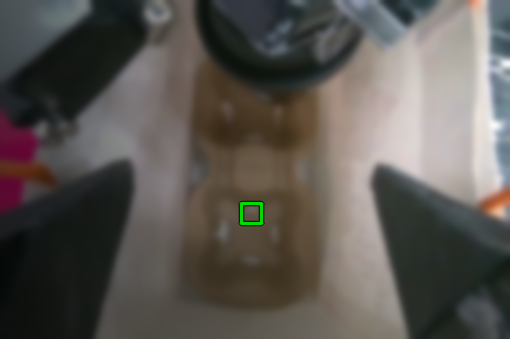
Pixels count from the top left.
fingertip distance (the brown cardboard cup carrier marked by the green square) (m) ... 0.23
